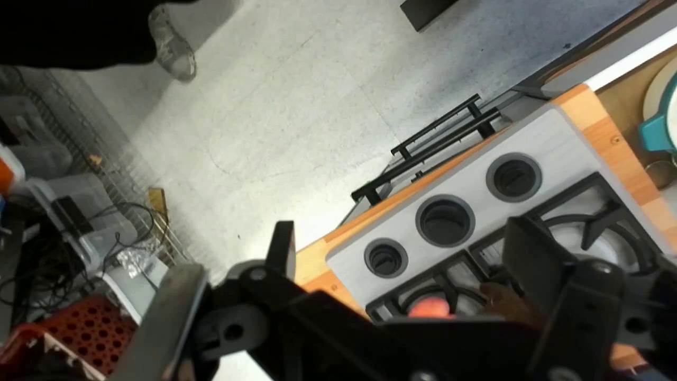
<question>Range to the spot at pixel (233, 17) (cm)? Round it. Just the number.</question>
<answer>106</answer>
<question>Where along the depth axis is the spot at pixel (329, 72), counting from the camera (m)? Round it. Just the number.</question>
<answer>1.02</answer>
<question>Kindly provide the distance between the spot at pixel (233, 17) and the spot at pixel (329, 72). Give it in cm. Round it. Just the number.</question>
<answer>31</answer>
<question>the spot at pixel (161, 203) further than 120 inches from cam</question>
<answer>No.</answer>
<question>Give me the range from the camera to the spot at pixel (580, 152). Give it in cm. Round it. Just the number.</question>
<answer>36</answer>
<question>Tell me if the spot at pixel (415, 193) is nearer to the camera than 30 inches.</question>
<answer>Yes.</answer>
